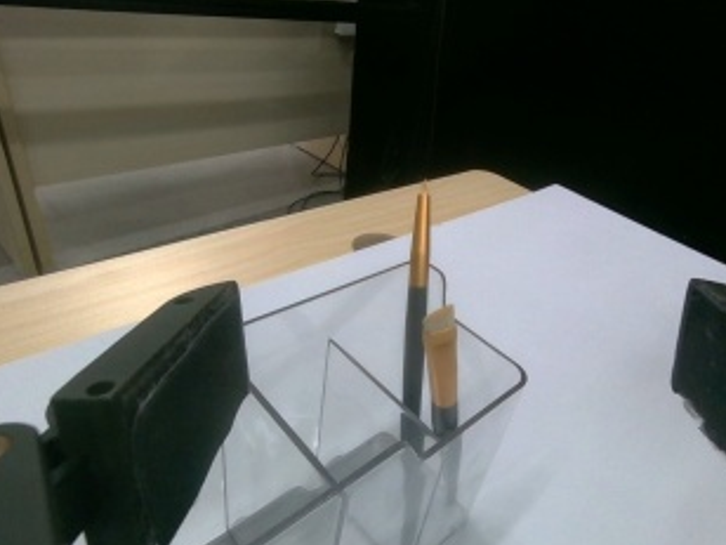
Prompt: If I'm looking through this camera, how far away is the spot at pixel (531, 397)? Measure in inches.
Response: 11.2 inches.

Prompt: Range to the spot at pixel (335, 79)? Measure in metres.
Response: 1.781 metres.

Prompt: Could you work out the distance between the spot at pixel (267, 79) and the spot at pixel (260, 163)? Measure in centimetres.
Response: 50.9 centimetres.

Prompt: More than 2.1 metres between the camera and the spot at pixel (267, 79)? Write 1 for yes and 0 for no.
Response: 0

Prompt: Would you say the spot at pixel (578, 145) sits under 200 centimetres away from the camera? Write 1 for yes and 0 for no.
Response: 1

